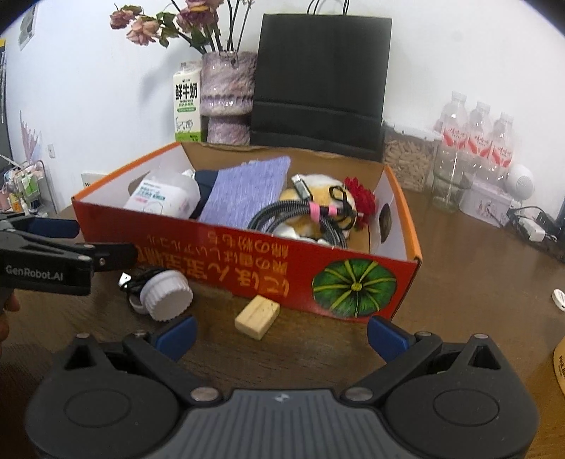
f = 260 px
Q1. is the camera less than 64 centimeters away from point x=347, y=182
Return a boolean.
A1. true

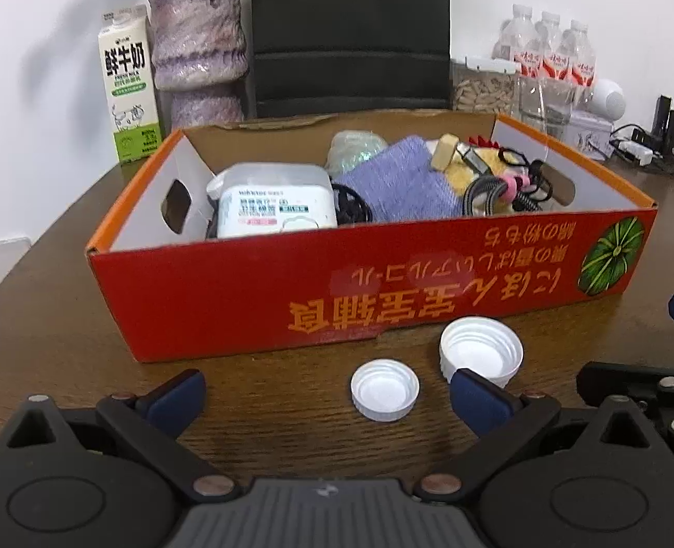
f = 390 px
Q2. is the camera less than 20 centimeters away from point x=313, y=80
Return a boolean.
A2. false

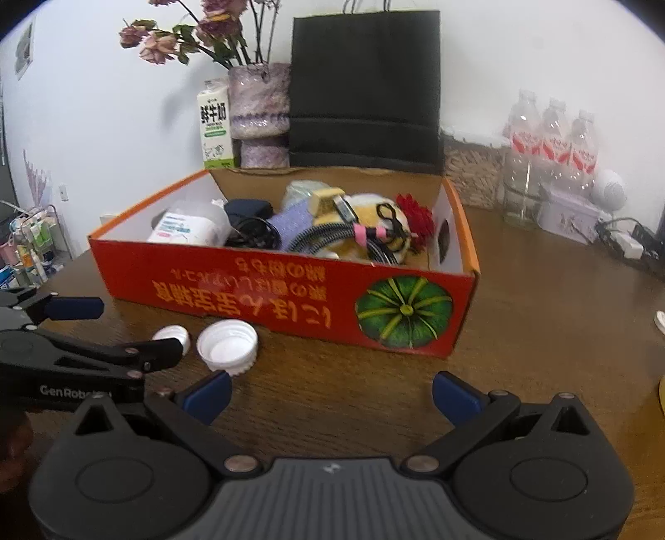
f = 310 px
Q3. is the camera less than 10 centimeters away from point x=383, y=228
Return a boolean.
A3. false

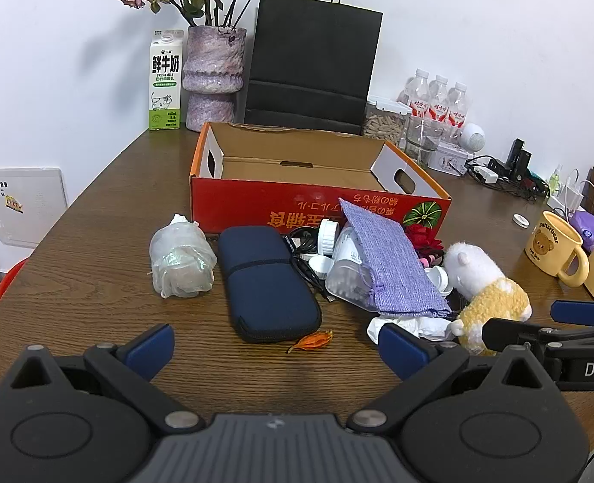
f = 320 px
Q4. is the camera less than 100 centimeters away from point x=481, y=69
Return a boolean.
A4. true

